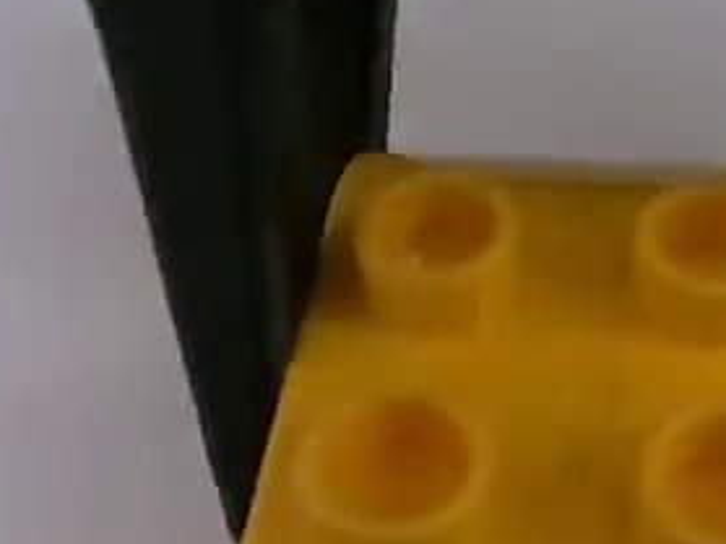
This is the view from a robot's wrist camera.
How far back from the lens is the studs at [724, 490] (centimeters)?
Around 5.2 centimeters.
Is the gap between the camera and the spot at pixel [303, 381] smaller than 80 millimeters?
Yes.
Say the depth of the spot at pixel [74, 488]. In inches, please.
Maybe 5.0 inches.
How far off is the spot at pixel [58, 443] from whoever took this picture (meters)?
The spot at pixel [58, 443] sits about 0.132 meters away.
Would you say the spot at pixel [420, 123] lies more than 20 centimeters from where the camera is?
No.
